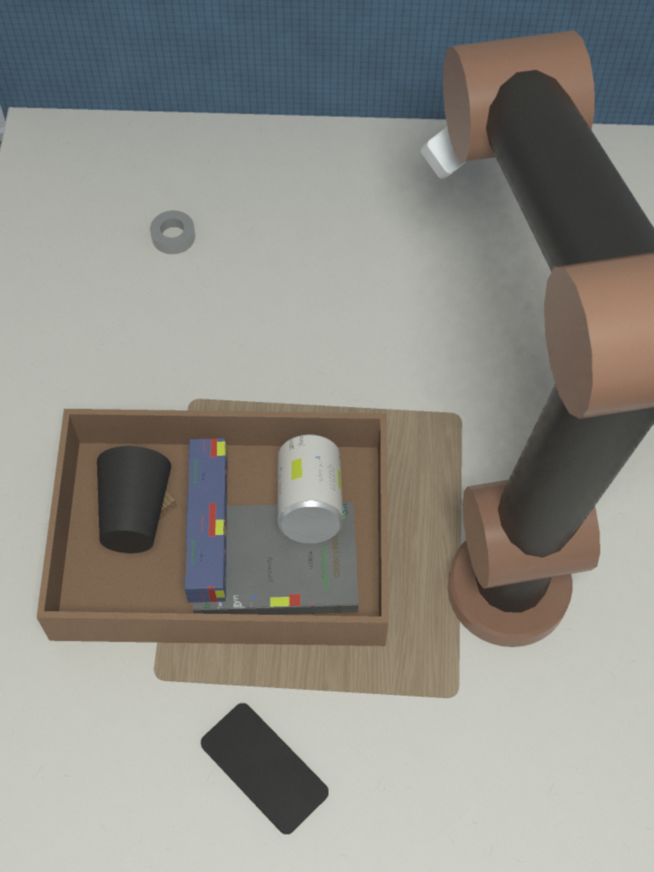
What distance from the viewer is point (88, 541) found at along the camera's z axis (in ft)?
4.875

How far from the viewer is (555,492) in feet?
3.586

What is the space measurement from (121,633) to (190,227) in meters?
0.575

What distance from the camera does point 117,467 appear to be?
4.642ft

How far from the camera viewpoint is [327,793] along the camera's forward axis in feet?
4.412

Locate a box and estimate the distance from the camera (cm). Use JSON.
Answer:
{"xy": [206, 521], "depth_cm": 142.8}

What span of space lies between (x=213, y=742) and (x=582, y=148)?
743 millimetres

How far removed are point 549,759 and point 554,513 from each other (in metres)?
0.367

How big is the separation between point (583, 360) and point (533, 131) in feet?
0.949

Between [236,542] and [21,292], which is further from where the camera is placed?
[21,292]

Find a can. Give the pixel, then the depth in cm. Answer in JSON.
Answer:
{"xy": [309, 489], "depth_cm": 141.6}

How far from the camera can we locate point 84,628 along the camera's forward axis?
1.393 m

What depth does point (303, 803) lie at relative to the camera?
1.339m

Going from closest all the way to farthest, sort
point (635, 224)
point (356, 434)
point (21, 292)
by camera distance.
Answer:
point (635, 224) → point (356, 434) → point (21, 292)

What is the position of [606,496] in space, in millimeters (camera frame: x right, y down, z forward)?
(337, 73, 1523)

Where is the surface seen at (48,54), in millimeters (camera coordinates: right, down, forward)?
(-378, -520, 1720)

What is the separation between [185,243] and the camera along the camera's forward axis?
1.680 m

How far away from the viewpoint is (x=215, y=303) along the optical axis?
165.4cm

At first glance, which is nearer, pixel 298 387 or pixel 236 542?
pixel 236 542
